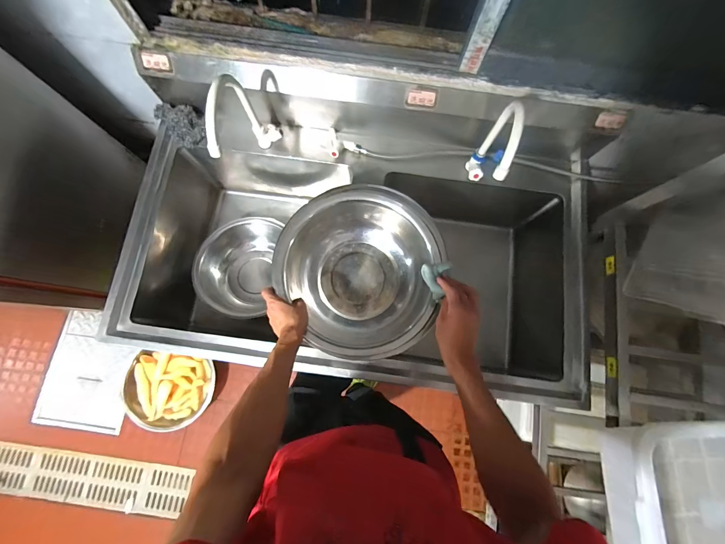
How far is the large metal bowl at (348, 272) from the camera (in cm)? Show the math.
Endpoints: (360, 183), (361, 361)
True size ≈ 41.9 cm
Size in pixels = sqrt((361 - 360)^2 + (361 - 183)^2) = 178 px
Focal length ≈ 310 px
Depth = focal length * true size / size in pixels = 310 * 41.9 / 178 = 73.0 cm
